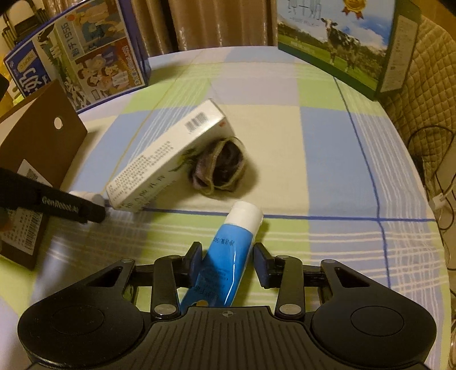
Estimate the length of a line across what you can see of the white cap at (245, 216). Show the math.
Physical size ≈ 2.3 cm
Endpoints: (231, 210), (260, 224)
Size in pixels = √((260 - 231)² + (224 - 210)²) = 32 px
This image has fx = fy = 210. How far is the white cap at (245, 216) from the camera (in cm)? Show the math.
Distance from the camera = focal length · physical size / size in pixels = 210 · 2.3 / 32 = 15.1 cm
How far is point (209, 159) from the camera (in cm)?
16.9
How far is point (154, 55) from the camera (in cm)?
121.8
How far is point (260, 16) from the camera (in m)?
0.91
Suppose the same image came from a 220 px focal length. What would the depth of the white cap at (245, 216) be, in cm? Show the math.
Distance from the camera = focal length · physical size / size in pixels = 220 · 2.3 / 32 = 15.8 cm
